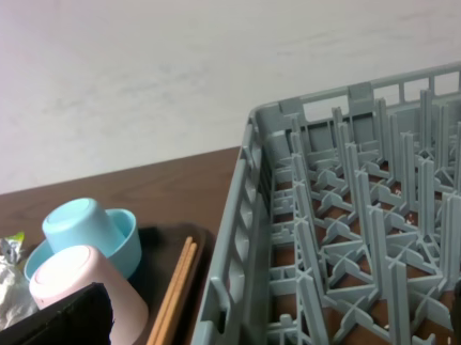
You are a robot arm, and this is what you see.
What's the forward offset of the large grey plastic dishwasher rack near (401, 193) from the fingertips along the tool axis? Roughly 27.3cm ahead of the tips.
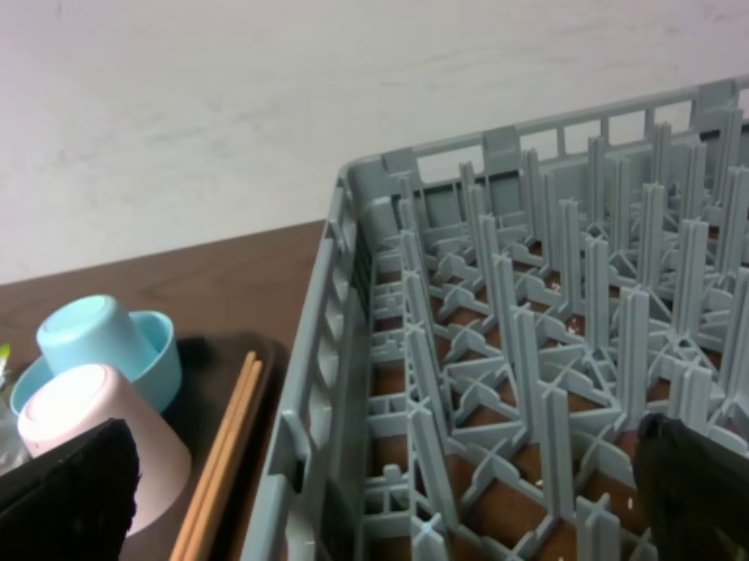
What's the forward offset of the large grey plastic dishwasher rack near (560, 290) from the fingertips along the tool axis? Roughly 27.2cm ahead of the tips.
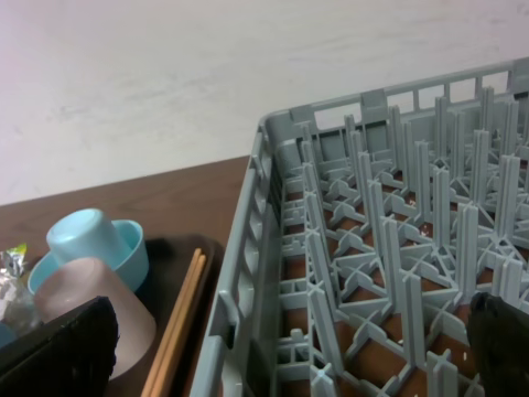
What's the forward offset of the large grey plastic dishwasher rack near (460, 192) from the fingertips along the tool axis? Roughly 29.2cm ahead of the tips.
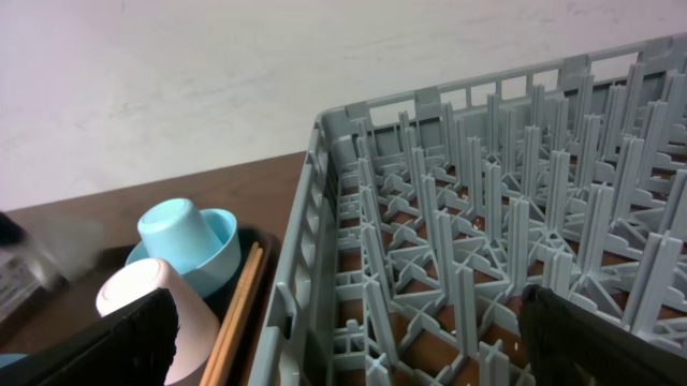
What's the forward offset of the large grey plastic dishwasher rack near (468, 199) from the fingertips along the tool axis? Roughly 27.4cm ahead of the tips.
